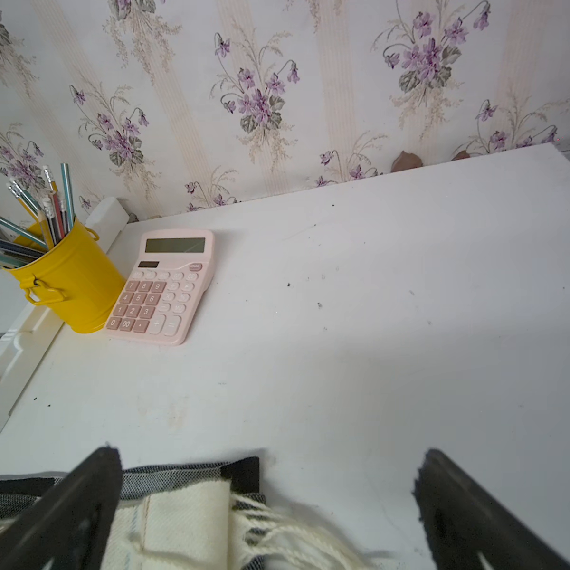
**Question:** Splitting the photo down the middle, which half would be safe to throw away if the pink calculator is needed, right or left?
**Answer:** Right.

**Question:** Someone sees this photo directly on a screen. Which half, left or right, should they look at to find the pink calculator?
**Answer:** Left.

